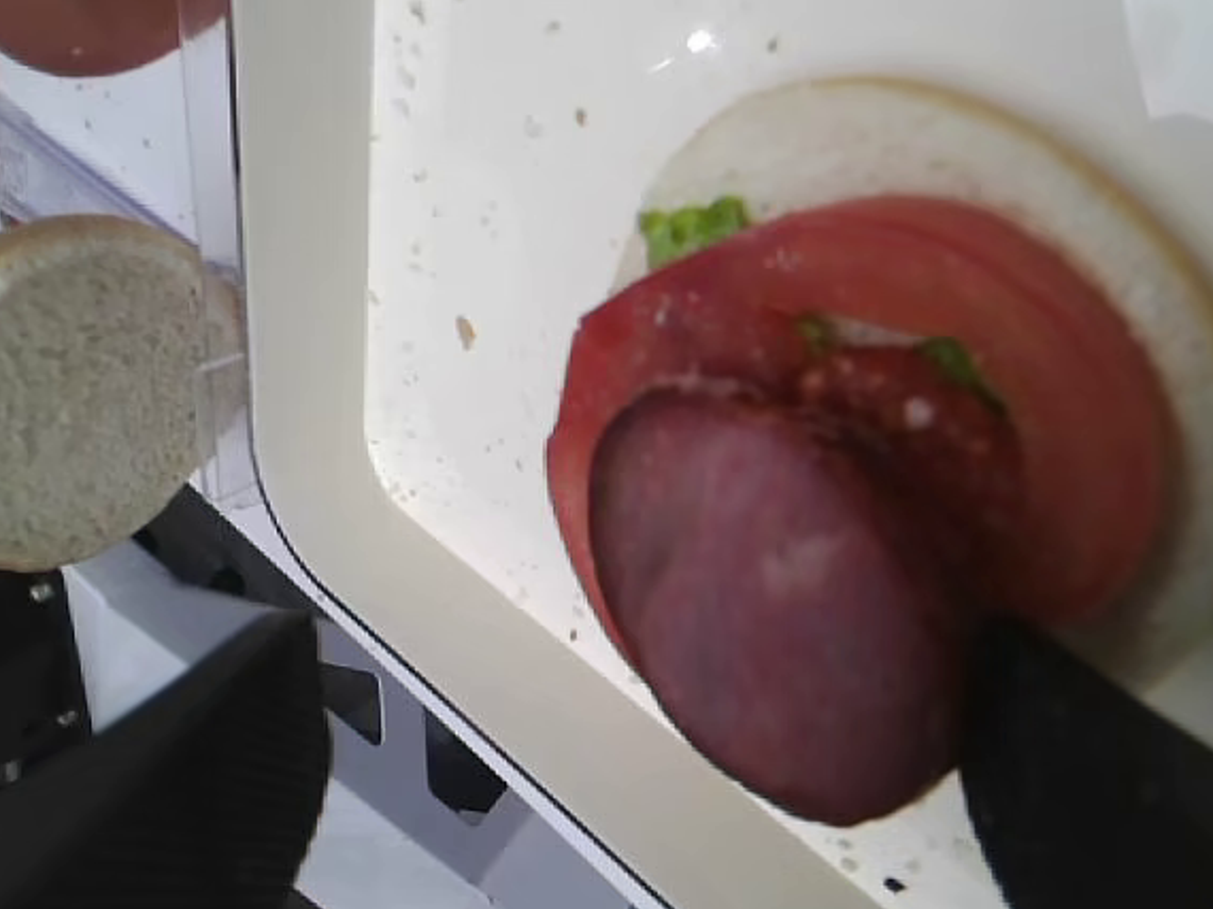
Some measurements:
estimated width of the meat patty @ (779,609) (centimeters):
5.6
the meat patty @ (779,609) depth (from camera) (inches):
4.6
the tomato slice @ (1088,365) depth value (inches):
4.3
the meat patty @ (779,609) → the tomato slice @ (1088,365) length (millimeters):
42
